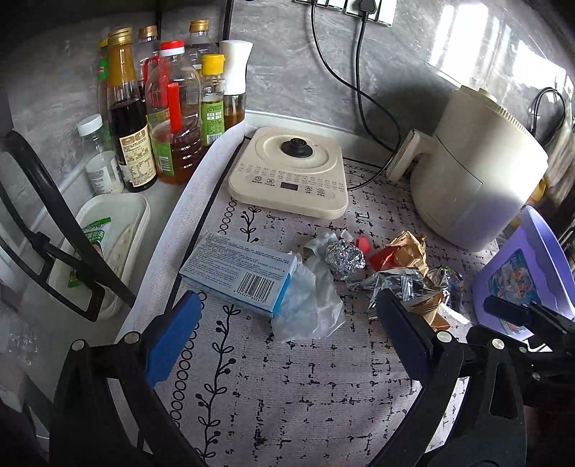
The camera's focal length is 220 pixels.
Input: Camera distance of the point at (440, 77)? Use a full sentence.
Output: The distance between the lens and the point at (440, 77) is 28.5 cm.
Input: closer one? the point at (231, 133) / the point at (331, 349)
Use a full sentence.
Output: Between the point at (331, 349) and the point at (231, 133), the nearer to the camera turns out to be the point at (331, 349).
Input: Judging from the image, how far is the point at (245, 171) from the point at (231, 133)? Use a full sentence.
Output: In the real scene, the point at (245, 171) and the point at (231, 133) are separated by 11.3 cm, point to point.
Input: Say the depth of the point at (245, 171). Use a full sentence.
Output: In camera coordinates, the point at (245, 171) has a depth of 30.9 cm.
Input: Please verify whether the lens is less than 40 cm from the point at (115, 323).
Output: yes
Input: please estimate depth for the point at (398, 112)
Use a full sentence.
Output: The distance between the lens and the point at (398, 112) is 37.1 cm.
